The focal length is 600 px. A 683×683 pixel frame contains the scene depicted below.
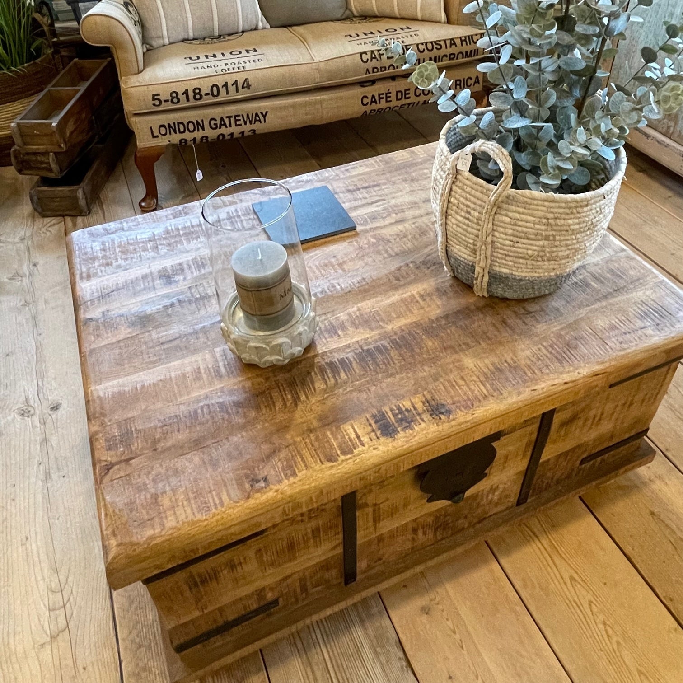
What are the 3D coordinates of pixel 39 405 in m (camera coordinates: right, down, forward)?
(-0.68, 0.14, 1.35)

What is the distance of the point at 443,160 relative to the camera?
84 centimetres

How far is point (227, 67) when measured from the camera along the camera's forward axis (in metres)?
1.76

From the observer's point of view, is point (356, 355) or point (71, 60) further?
point (71, 60)

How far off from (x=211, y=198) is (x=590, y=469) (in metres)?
0.81

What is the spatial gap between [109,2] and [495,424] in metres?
1.71

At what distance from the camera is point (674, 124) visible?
1.80m

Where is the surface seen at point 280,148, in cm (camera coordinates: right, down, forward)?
(-22, -71, 221)

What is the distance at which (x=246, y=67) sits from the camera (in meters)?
1.77

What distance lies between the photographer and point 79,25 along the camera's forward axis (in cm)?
181

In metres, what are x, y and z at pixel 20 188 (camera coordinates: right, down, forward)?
(-1.10, -0.52, 2.05)

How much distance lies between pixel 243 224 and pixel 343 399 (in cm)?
39

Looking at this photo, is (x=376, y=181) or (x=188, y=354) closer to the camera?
(x=188, y=354)

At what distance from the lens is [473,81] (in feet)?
6.76

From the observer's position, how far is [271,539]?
790 mm

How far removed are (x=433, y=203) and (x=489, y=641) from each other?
2.29ft

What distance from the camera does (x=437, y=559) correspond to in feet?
3.29

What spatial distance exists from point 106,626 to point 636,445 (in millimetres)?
987

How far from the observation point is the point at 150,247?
1026 millimetres

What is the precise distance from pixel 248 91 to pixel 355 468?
1.42 m

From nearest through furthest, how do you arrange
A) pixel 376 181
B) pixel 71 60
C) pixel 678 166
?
pixel 376 181 < pixel 678 166 < pixel 71 60

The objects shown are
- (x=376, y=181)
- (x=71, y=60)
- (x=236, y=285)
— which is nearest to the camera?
(x=236, y=285)
